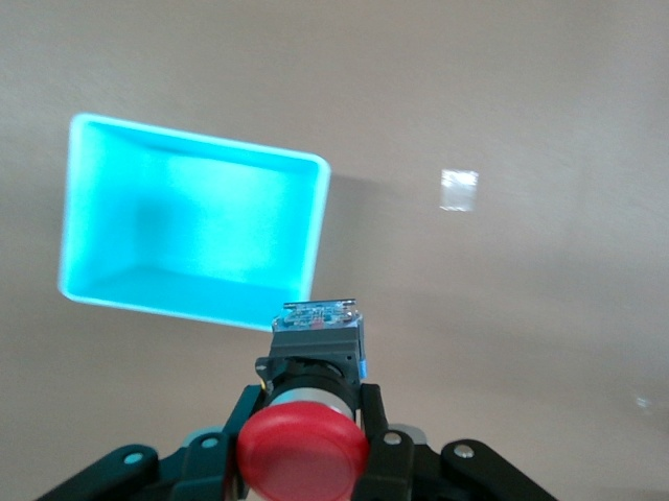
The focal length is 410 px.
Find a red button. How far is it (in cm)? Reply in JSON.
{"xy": [303, 451], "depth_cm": 11.1}
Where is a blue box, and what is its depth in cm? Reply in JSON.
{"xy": [189, 224], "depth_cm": 30.4}
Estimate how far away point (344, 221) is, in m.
0.309
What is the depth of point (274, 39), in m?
0.286
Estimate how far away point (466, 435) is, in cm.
34.0
